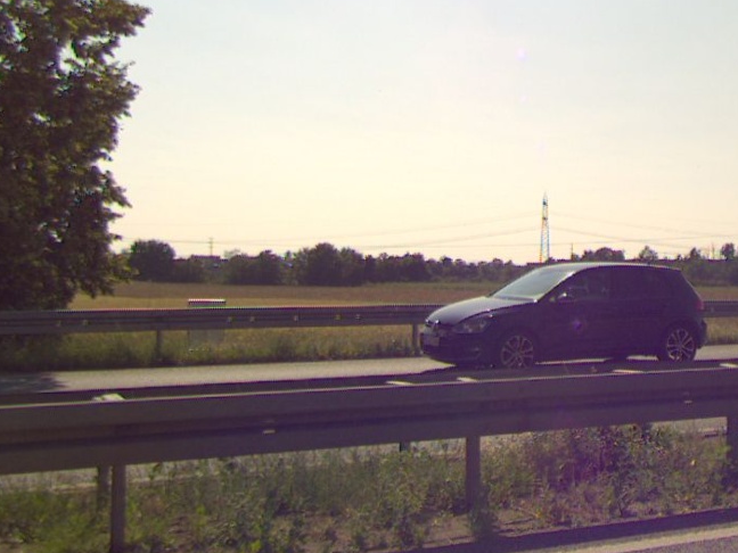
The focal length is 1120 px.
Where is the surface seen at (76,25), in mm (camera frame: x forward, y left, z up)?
(18675, 4503, 3832)

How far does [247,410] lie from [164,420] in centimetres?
40

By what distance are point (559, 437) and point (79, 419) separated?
131 inches

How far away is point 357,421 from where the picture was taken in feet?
20.0

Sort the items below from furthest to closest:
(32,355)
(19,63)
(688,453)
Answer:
(19,63)
(32,355)
(688,453)

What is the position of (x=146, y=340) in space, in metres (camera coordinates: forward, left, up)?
(16.58, 3.03, -0.85)

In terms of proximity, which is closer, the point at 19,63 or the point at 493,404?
the point at 493,404

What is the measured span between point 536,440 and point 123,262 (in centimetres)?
1472

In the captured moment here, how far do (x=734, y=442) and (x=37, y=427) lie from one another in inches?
179

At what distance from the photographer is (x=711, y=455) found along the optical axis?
23.7 ft

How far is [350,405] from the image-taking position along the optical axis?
6114mm

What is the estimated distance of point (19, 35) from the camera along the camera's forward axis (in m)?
17.6

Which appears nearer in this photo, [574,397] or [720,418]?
[574,397]

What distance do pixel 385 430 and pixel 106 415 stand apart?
55.9 inches

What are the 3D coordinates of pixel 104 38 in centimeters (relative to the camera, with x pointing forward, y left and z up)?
(2085, 457, 408)

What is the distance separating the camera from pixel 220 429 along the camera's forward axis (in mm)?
5836

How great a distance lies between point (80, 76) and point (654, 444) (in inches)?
492

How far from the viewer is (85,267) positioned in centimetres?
2035

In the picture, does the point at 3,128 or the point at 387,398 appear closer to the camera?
the point at 387,398

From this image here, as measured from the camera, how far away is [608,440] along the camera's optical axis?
7.59 meters

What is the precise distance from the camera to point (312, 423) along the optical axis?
6.01 meters

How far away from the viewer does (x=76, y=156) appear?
63.2ft

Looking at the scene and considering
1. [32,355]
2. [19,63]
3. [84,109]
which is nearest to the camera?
[32,355]
